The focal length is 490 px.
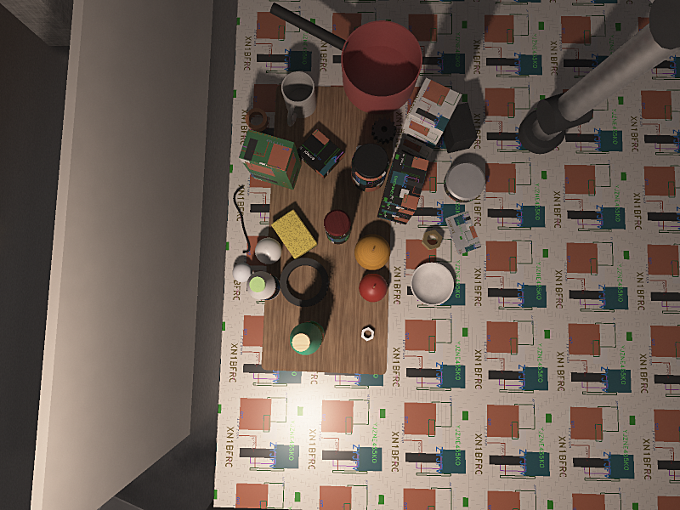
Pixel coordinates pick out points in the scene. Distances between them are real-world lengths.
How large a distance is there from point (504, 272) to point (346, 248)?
13.75 inches

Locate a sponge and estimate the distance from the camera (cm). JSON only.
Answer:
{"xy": [294, 235], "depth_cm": 106.3}

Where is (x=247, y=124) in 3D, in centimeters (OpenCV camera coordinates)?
(-20.6, -29.1, 110.5)

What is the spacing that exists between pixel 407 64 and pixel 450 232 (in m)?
0.397

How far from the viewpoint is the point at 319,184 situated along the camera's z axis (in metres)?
1.105

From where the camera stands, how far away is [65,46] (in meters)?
1.838

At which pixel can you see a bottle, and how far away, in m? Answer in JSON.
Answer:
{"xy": [307, 337], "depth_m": 0.842}

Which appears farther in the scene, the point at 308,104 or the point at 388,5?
the point at 388,5

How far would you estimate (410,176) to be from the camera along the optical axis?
3.054 ft

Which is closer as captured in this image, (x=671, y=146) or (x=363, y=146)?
(x=363, y=146)

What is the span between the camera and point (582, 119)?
961 mm

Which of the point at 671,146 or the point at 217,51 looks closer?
the point at 671,146

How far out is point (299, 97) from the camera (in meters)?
1.123

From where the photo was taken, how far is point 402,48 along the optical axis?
1107 mm

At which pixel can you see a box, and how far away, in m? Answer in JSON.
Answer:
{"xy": [403, 188], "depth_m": 0.929}

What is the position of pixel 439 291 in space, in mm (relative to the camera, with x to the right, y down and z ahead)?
(215, 78, 1075)

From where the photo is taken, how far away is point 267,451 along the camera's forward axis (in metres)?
1.049

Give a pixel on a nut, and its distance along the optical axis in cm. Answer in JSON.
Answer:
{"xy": [435, 235], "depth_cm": 107.9}

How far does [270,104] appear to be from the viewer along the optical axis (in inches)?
44.42

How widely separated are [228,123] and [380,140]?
34.68 inches

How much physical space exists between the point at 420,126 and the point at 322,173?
0.834 ft
